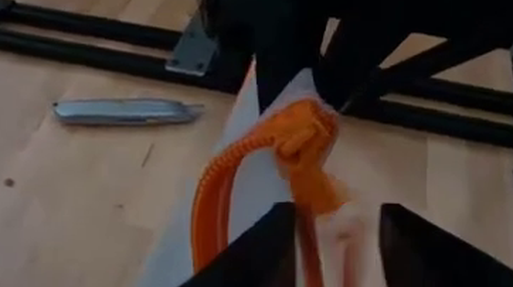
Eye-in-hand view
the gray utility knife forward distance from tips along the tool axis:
39 cm
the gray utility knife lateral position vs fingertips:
left by 20 cm
